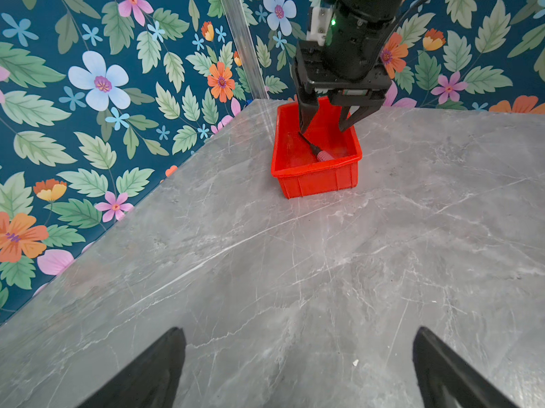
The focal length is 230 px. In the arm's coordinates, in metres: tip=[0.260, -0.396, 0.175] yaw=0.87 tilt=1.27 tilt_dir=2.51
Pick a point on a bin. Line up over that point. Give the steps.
Bin: at (318, 181)
Where the gripper would land: (345, 400)
Error right in the image: about -0.007 m
Error up in the image: about 0.243 m
Image right, in the arm's axes = (cos(yaw), sin(yaw)) = (cos(0.87), sin(0.87)) = (0.645, 0.764)
Image up, in the arm's axes = (-sin(yaw), cos(yaw)) = (-0.764, 0.645)
Move = error right * image right + error up * image up = -0.007 * (0.645, 0.764) + 0.243 * (-0.764, 0.645) = (-0.190, 0.151) m
Target = tip + move = (0.260, -0.396) + (-0.190, 0.151) = (0.070, -0.245) m
Length of the move = sqrt((-0.190)^2 + 0.151^2) = 0.243 m
Lined up before moving (within 0.02 m)? 0.243 >= 0.02, so no
